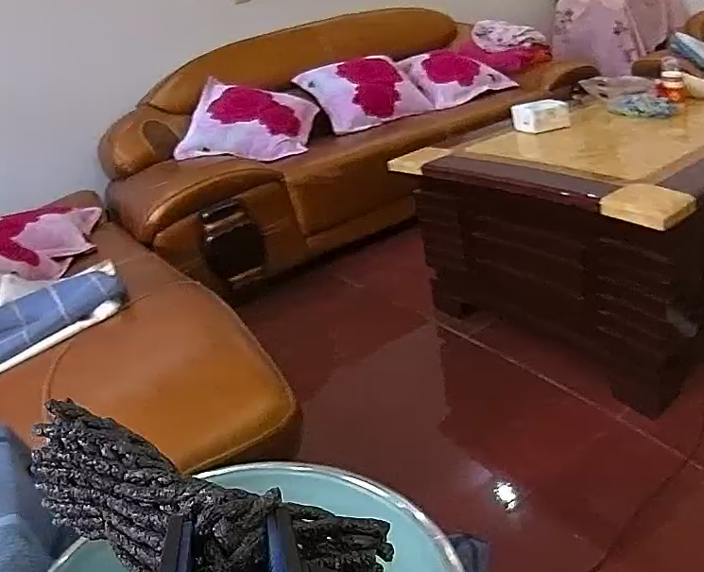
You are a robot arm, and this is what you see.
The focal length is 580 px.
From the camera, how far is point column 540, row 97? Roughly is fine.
239 cm.
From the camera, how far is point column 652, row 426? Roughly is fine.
106 cm.
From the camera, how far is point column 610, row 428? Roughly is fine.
109 cm.
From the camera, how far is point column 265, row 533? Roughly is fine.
11 cm.
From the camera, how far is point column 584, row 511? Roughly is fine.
93 cm.
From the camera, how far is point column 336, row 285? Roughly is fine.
196 cm.
